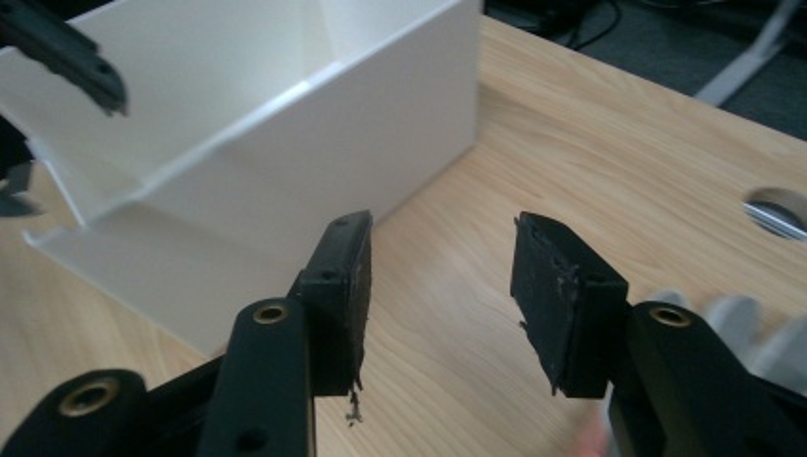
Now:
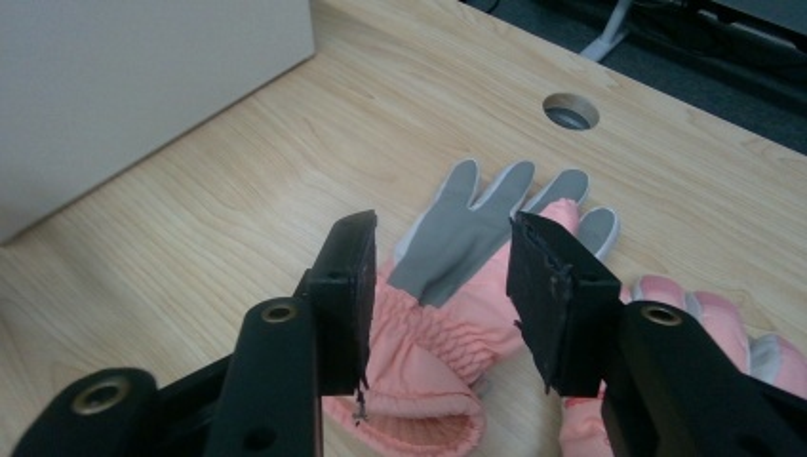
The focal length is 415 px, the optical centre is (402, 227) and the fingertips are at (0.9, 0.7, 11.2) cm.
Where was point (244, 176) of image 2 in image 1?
[418, 291]
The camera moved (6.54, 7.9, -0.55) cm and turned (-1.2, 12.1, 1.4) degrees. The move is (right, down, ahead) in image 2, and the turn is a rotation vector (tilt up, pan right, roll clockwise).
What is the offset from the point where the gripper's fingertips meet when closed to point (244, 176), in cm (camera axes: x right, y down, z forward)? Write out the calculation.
Same point in image 1: (418, 291)
Lens distortion: small
Corrected for the turn = (418, 291) rotated by (1.2, -12.1, -1.4) degrees = (331, 284)
Disparity in y = 284 - 176 = 108 px
Pixels from centre = 284 - 227 = 57 px
Depth = (focal length * move down - pixels from centre * move ahead) / disparity = (415 * 7.9 - 57 * (-0.55)) / 108 = (3278.5 - (-31.35)) / 108 = 3309.85 / 108 = 30.6 cm
Right of the camera = (x - centre x) * depth / focal length = (244 - 402) * 30.6 / 415 = -11.7 cm
Down from the camera = (y - centre y) * depth / focal length = (176 - 227) * 30.6 / 415 = -3.8 cm
Offset = (right, down, depth) - fingertips = (-11.7, -3.8, 30.6) - (0.9, 0.7, 11.2) = (-12.6, -4.5, 19.4) cm
Between the fingers? no
